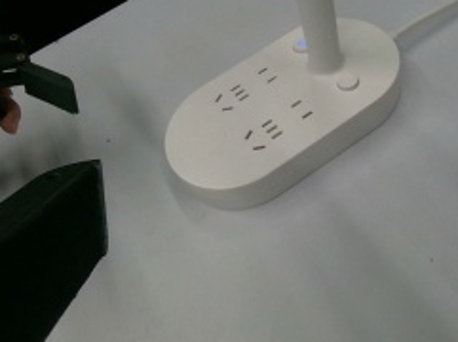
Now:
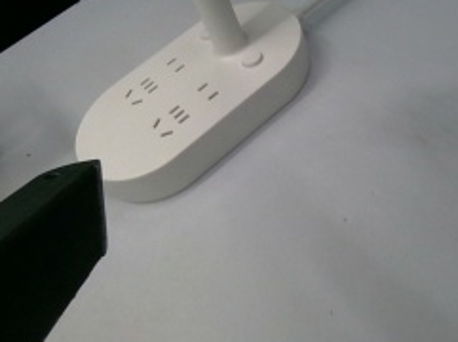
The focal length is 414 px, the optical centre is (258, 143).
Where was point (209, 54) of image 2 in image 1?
[304, 69]
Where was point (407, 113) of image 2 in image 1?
out of view
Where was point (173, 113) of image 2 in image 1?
[266, 126]
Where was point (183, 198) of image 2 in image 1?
[266, 210]
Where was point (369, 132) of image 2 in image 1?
out of view
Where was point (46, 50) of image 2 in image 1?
[125, 32]
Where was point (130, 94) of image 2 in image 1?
[220, 98]
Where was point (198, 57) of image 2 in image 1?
[291, 71]
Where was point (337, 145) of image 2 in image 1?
[425, 181]
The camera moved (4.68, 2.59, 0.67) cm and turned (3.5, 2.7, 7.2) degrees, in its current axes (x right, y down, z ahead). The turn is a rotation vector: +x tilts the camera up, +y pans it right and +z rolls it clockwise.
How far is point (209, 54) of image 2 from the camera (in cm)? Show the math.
Same point in image 1: (304, 69)
Lens distortion: small
With the camera's turn undone = (304, 69) rotated by (-3.5, -2.7, -7.2) degrees = (276, 91)
Parallax in x = 276 − 209 = 67 px
Pixels from centre = 276 − 258 = 18 px
Depth = (focal length × move right − pixels from centre × move ahead) ÷ parallax = (414 × 4.68 − 18 × 0.67) ÷ 67 = (1937.52 − 12.06) ÷ 67 = 1925.46 ÷ 67 = 28.7 cm
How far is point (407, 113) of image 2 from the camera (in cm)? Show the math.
Same point in image 1: out of view, so can't triangulate
Depth by eye ≈ 25.3 cm
